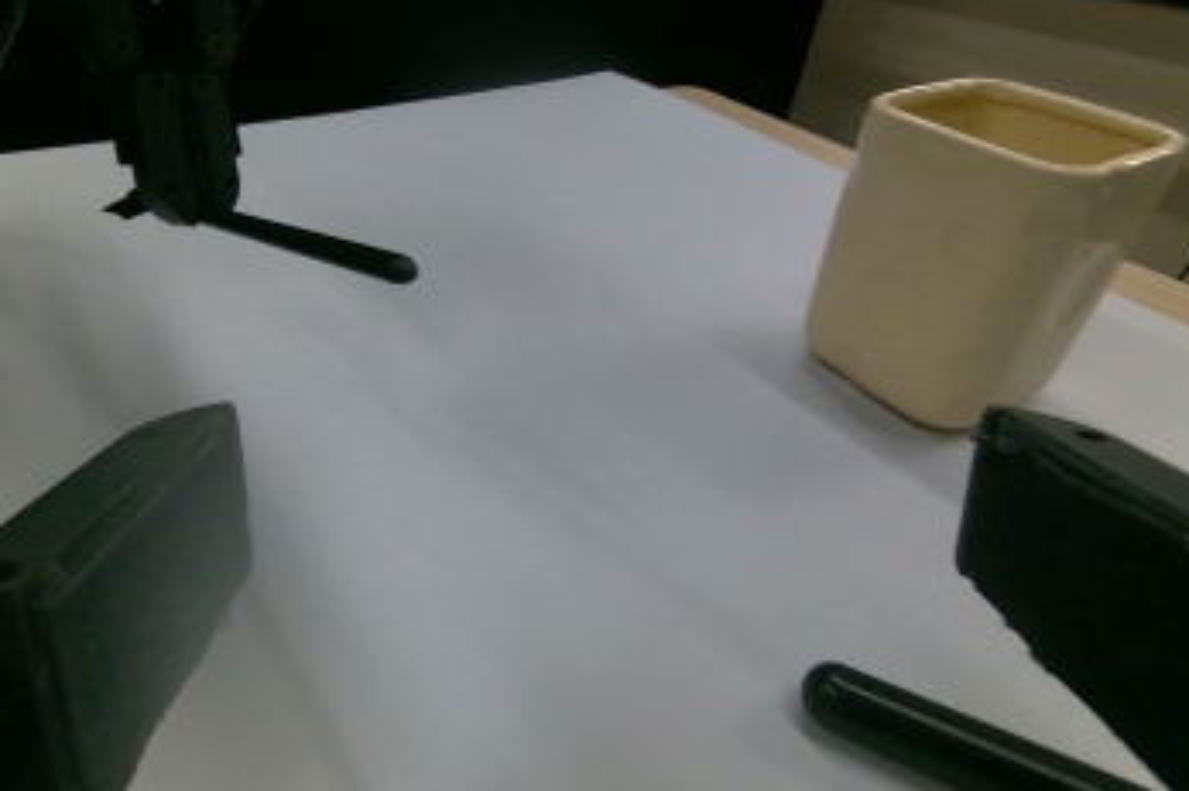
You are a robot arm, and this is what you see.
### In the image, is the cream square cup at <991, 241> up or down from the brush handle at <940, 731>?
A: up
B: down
A

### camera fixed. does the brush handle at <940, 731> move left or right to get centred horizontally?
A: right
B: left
B

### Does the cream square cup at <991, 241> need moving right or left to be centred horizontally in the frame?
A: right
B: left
B

